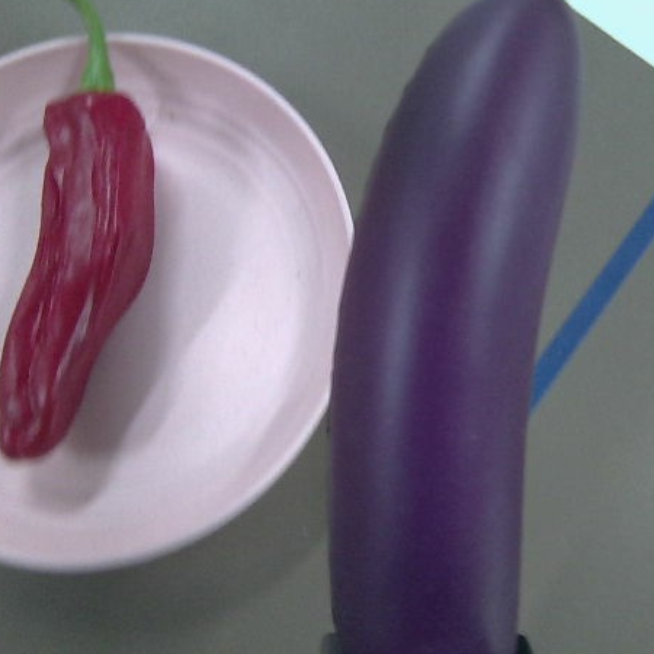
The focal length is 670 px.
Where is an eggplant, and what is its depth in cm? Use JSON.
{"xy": [451, 336], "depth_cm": 15.1}
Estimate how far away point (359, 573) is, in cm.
14.3
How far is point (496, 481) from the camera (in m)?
0.161
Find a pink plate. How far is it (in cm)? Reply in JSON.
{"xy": [247, 438], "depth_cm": 26.5}
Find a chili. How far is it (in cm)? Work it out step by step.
Pixel: (71, 276)
Opposite edges: (59, 444), (107, 44)
Span in pixels = √((107 − 59)² + (444 − 44)²) = 403 px
Physical span ≈ 16.2 cm
Depth = focal length × physical span ÷ span in pixels = 670 × 16.2 ÷ 403 = 26.9 cm
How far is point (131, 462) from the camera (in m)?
0.265
